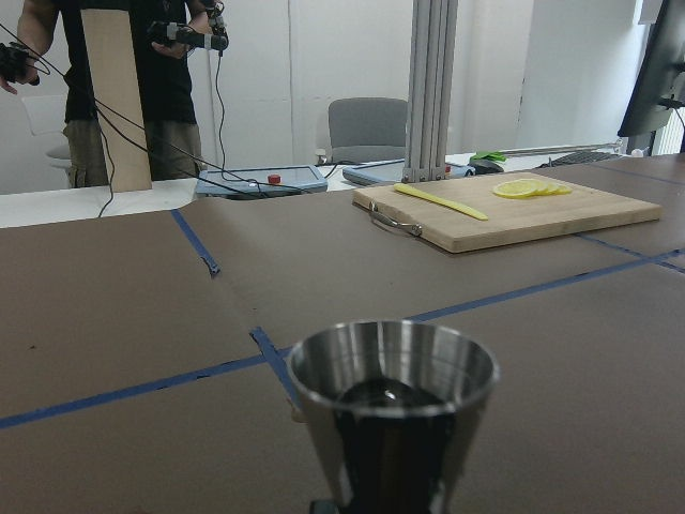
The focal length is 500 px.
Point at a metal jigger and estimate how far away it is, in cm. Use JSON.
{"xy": [393, 393], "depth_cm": 20.1}
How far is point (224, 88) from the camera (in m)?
2.467
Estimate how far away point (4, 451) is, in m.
0.250
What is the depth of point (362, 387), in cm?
20.2
